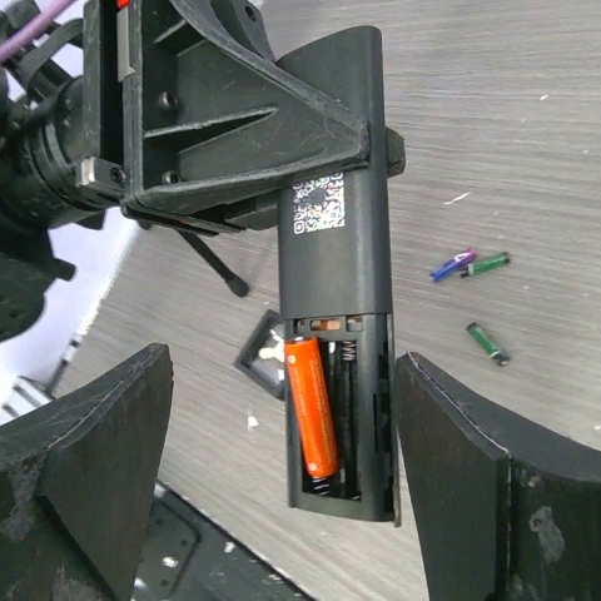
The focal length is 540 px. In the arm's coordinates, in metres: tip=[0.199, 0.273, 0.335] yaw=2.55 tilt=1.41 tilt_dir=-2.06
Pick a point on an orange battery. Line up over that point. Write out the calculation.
Orange battery: pixel (302, 347)
Spot straight below the gripper: (314, 382)
Gap right in the picture ≈ -0.002 m
Gap up in the picture ≈ 0.010 m
Picture right, in the arm's axes = (cos(yaw), sin(yaw)) = (cos(2.55), sin(2.55)) = (-0.830, 0.558)
Picture up, in the arm's axes = (-sin(yaw), cos(yaw)) = (-0.558, -0.830)
Move = gap right · picture right + gap up · picture up = -0.002 · (-0.830, 0.558) + 0.010 · (-0.558, -0.830) = (-0.004, -0.009) m
Target = tip + move = (0.199, 0.273) + (-0.004, -0.009) = (0.195, 0.264) m
Length of the move = √((-0.004)² + (-0.009)²) = 0.010 m
Lined up before the move (within 0.02 m)? 0.010 < 0.02, so yes
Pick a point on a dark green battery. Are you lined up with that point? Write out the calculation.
Dark green battery: pixel (497, 356)
Spot straight below the gripper: (314, 382)
Gap right in the picture ≈ 0.001 m
Gap up in the picture ≈ 0.111 m
Picture right, in the arm's axes = (cos(yaw), sin(yaw)) = (cos(2.55), sin(2.55)) = (-0.830, 0.558)
Picture up, in the arm's axes = (-sin(yaw), cos(yaw)) = (-0.558, -0.830)
Move = gap right · picture right + gap up · picture up = 0.001 · (-0.830, 0.558) + 0.111 · (-0.558, -0.830) = (-0.063, -0.092) m
Target = tip + move = (0.199, 0.273) + (-0.063, -0.092) = (0.136, 0.181) m
Length of the move = √((-0.063)² + (-0.092)²) = 0.112 m
Lined up (within 0.02 m)? 0.112 ≥ 0.02, so no
